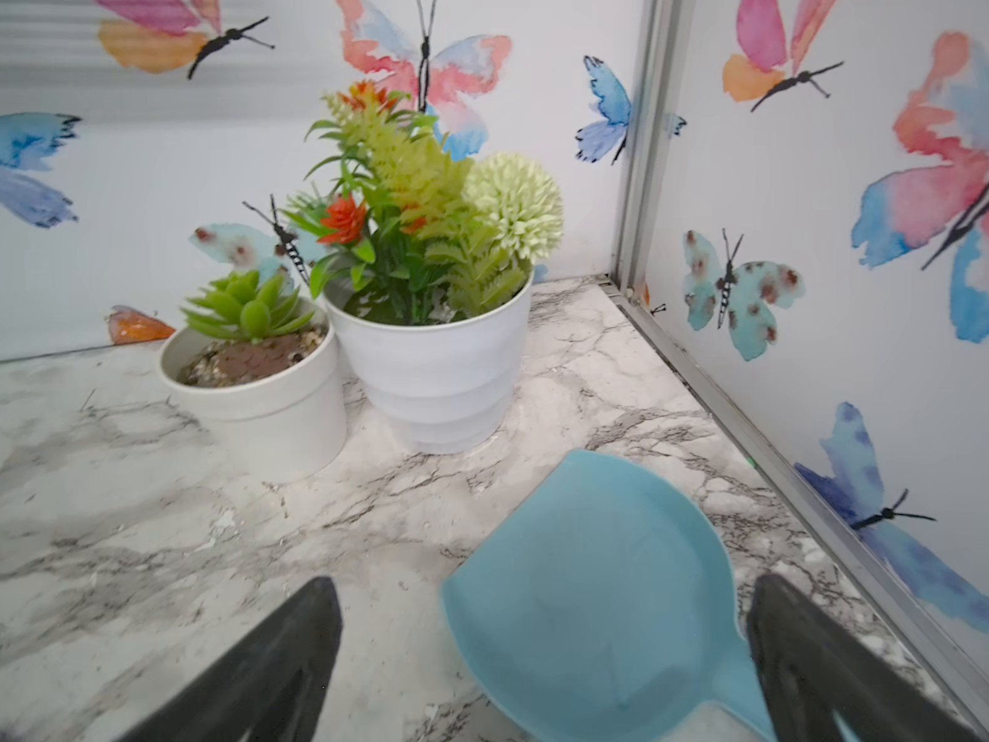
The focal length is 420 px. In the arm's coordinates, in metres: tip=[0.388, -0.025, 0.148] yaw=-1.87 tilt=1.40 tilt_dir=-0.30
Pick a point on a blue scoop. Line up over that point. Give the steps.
Blue scoop: at (614, 524)
Spot straight below the gripper: below the picture
Gap right in the picture ≈ 0.051 m
Gap up in the picture ≈ 0.109 m
Picture right, in the arm's axes = (cos(yaw), sin(yaw)) = (cos(-1.87), sin(-1.87)) = (-0.295, -0.956)
Picture up, in the arm's axes = (-sin(yaw), cos(yaw)) = (0.956, -0.295)
Move = gap right · picture right + gap up · picture up = 0.051 · (-0.295, -0.956) + 0.109 · (0.956, -0.295) = (0.089, -0.081) m
New position = tip + move = (0.388, -0.025) + (0.089, -0.081) = (0.477, -0.106) m
Distance to move = √(0.089² + (-0.081)²) = 0.120 m
Lined up already (within 0.02 m)? 0.120 ≥ 0.02, so no
